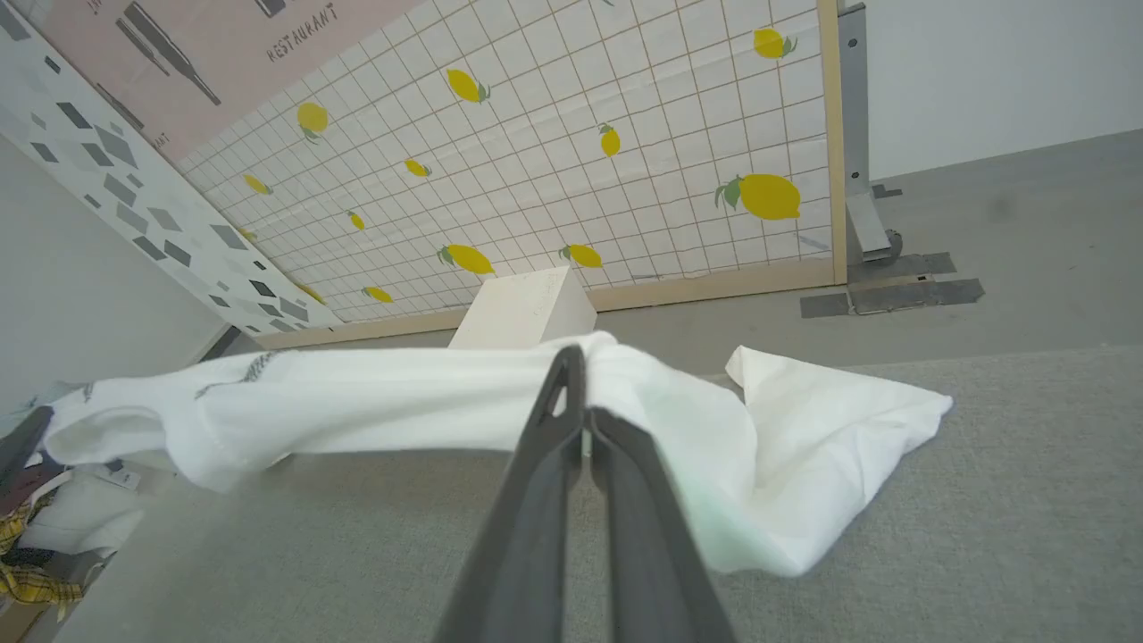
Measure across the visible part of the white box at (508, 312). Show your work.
Real size ≈ 26.3 cm
Edge pixels: (463, 319), (589, 300)
Size in the image = √((589 − 463)² + (319 − 300)²) = 127 px
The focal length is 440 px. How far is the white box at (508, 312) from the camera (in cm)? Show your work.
Distance = focal length × real size / size in the image = 440 × 26.3 / 127 = 91.1 cm
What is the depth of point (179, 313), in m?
1.694
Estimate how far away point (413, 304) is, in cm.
112.9
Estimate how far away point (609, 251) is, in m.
0.827
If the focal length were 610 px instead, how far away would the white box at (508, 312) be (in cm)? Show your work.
Distance = focal length × real size / size in the image = 610 × 26.3 / 127 = 126.3 cm
